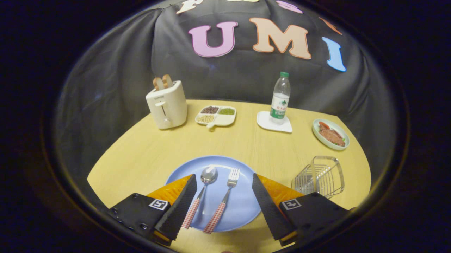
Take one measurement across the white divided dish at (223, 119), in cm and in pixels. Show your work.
Real span ≈ 16.5 cm
Edges: (196, 116), (235, 116)
Span in the image = 235 - 196 = 39 px
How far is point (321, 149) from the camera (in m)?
0.308
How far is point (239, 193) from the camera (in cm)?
21.5
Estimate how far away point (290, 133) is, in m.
0.388
